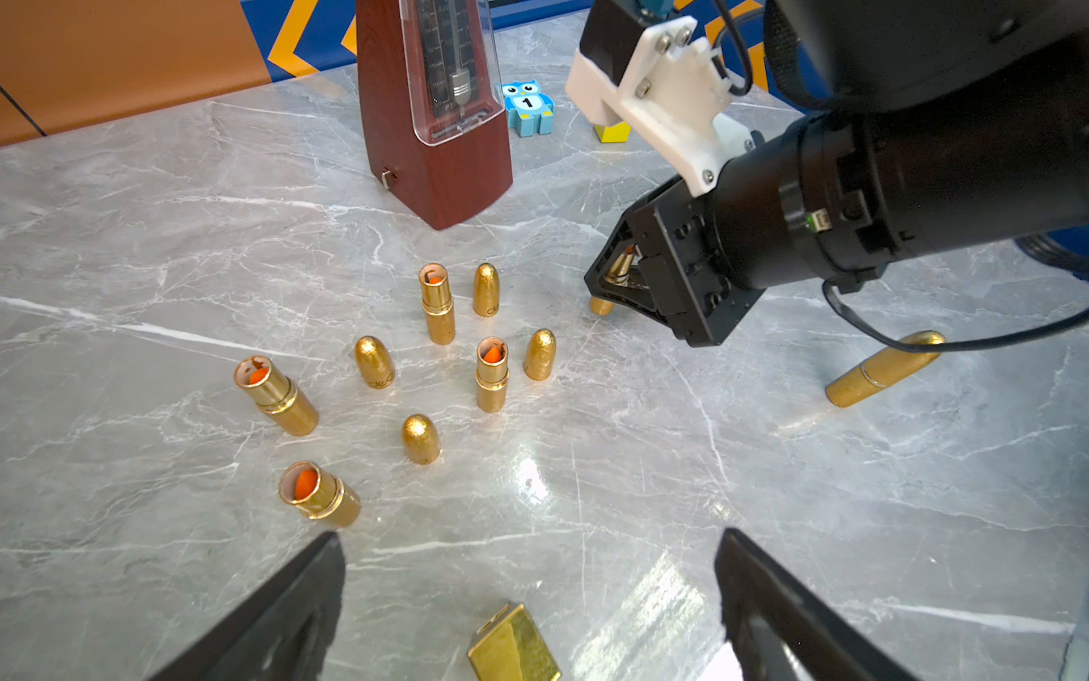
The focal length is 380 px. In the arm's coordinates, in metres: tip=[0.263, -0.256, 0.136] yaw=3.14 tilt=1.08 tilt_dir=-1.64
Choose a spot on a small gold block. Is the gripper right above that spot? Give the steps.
Small gold block: at (514, 646)
Where the gripper would land: (504, 583)
Gap right in the picture ≈ -0.001 m
Gap up in the picture ≈ -0.021 m
Picture right, in the arm's axes = (cos(yaw), sin(yaw)) = (cos(3.14), sin(3.14)) = (-1.000, 0.002)
Picture up, in the arm's axes = (-sin(yaw), cos(yaw)) = (-0.002, -1.000)
Move = gap right · picture right + gap up · picture up = -0.001 · (-1.000, 0.002) + (-0.021) · (-0.002, -1.000) = (0.001, 0.021) m
New position = tip + move = (0.263, -0.256) + (0.001, 0.021) = (0.264, -0.235) m
Distance to move = √(0.001² + 0.021²) = 0.021 m
Lined up (within 0.02 m)? 0.021 ≥ 0.02, so no
